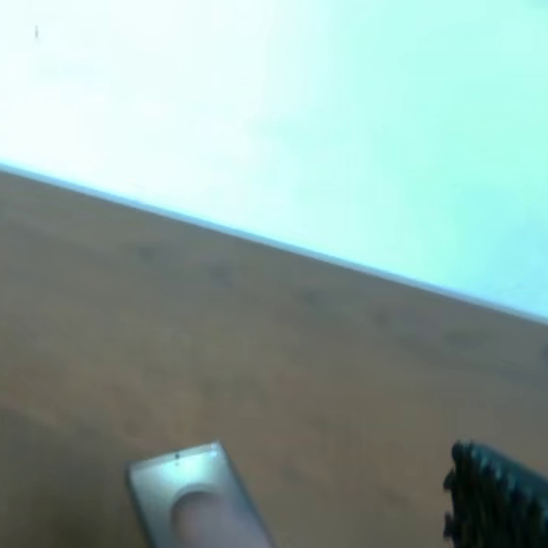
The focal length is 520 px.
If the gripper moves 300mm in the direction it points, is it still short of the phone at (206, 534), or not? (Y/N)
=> N
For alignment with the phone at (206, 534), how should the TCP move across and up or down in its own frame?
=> Go 6mm left and 218mm down.
